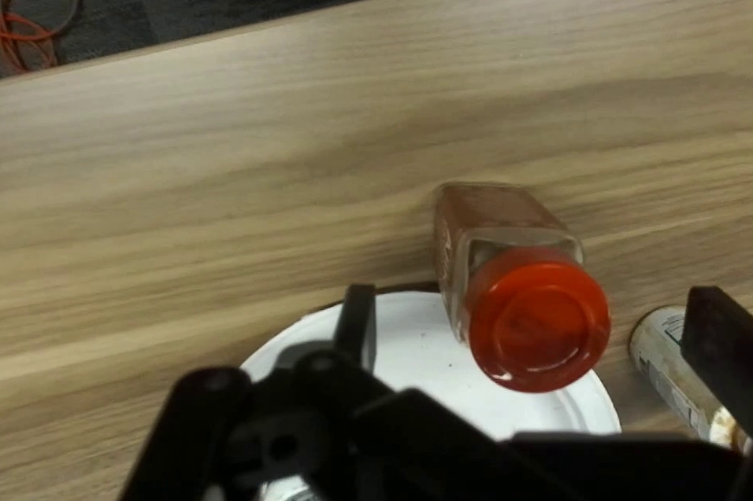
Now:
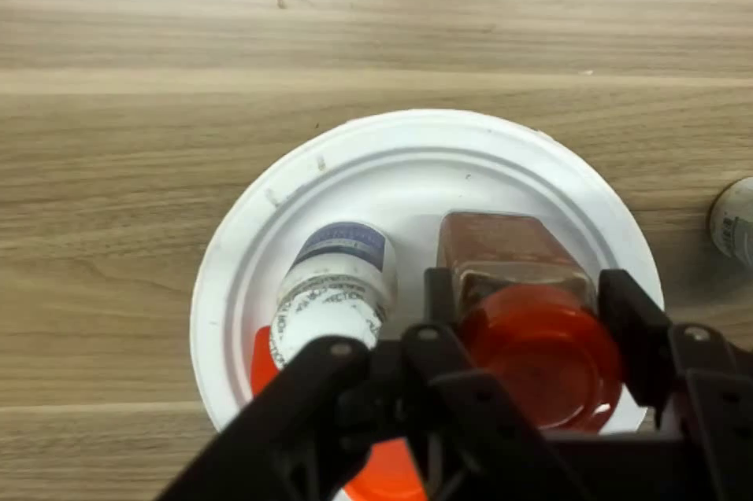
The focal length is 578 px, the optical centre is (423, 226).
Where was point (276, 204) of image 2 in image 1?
hidden
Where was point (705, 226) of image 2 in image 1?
[628, 355]
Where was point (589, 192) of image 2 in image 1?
hidden
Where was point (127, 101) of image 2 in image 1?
[81, 368]
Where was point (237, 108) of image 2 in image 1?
[180, 352]
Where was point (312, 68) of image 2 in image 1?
[239, 306]
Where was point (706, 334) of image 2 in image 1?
on the gripper
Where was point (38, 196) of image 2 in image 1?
[23, 460]
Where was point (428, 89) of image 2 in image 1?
hidden
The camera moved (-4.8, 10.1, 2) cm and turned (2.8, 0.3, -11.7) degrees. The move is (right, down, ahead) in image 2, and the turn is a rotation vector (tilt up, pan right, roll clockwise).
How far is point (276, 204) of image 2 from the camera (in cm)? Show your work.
In image 1: hidden, so can't triangulate
Depth by eye ≈ 24.7 cm
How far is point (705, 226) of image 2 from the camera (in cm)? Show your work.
In image 1: (628, 355)
Lens distortion: small
Without the rotation = (628, 355) rotated by (-2.8, -0.3, 11.7) degrees = (594, 424)
Parallax in y = 424 - 226 = 198 px
Pixels from centre = 424 - 226 = 198 px
Depth = (focal length * move down - pixels from centre * move ahead) / parallax = (578 * 10.1 - 198 * 2) / 198 = (5837.8 - 396) / 198 = 5441.8 / 198 = 27.5 cm
